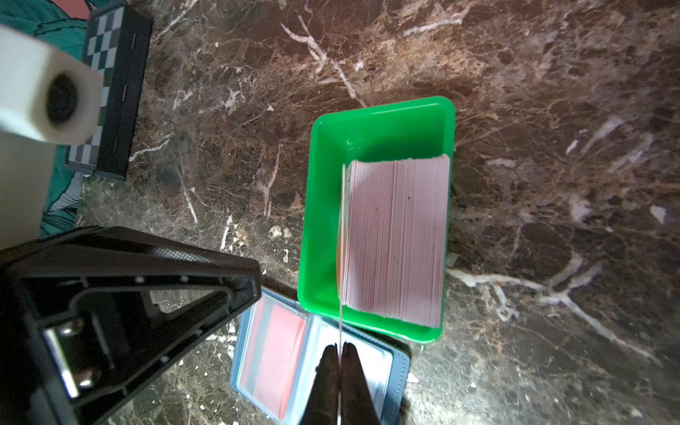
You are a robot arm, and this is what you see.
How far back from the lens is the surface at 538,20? About 15.5 centimetres
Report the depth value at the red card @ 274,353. About 21.3 centimetres
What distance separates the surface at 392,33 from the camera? About 19.9 centimetres
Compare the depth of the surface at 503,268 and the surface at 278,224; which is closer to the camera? The surface at 503,268
